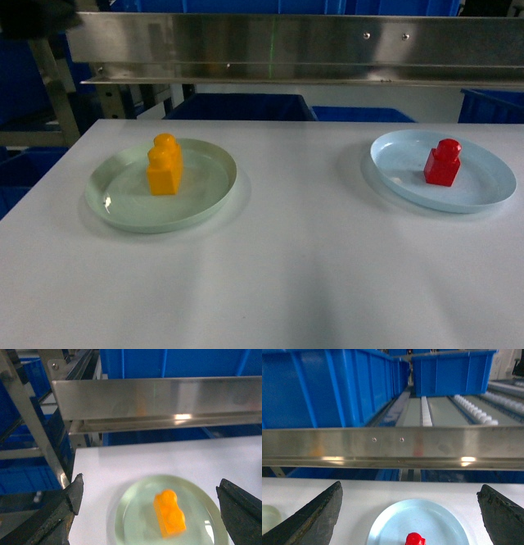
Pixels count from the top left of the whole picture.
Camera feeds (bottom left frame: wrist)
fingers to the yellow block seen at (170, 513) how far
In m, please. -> Approximately 0.17 m.
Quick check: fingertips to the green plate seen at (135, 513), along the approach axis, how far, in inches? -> About 5 in.
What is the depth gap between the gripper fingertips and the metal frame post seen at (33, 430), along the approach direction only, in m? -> 0.33 m ahead.
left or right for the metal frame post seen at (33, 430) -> From what I can see, left.
